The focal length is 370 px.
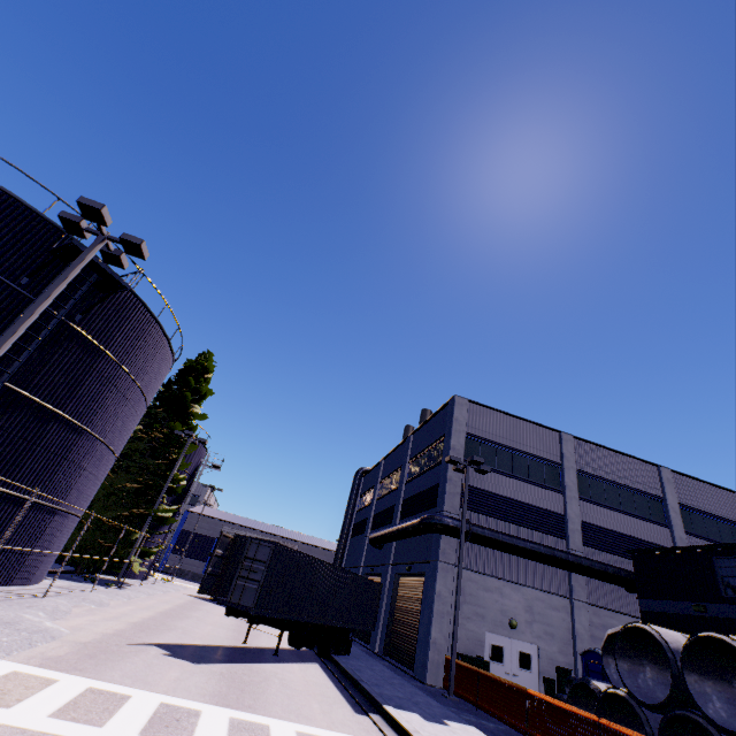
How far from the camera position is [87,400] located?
15.9 meters

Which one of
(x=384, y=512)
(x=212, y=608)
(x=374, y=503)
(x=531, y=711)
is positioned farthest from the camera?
(x=374, y=503)

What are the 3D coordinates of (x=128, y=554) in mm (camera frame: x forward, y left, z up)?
(23891, 15566, -12132)

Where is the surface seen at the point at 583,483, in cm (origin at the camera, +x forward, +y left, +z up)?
(2427, -1422, -762)

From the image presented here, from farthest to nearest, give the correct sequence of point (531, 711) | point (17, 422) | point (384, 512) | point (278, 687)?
point (384, 512)
point (17, 422)
point (531, 711)
point (278, 687)

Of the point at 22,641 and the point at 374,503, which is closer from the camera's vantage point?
the point at 22,641

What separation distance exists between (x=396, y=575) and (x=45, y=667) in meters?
20.6

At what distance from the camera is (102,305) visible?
1612 centimetres

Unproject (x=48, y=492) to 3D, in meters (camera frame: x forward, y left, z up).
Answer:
(14.90, 12.92, -5.05)

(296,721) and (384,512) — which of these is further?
(384,512)

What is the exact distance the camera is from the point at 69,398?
15078mm

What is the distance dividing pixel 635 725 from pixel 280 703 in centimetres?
1111

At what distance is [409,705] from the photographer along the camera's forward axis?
11.2m

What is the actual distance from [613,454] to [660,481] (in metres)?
3.72

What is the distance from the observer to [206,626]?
1784 centimetres

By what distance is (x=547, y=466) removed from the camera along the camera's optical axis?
24.2 m

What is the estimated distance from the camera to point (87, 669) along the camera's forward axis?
320 inches

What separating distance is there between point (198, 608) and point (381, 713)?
1830 centimetres

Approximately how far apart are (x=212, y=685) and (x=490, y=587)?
1497 centimetres

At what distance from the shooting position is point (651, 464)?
86.4ft

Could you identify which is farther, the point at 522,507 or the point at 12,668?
the point at 522,507

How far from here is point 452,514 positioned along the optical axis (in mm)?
20531

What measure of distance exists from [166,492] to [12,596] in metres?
15.3
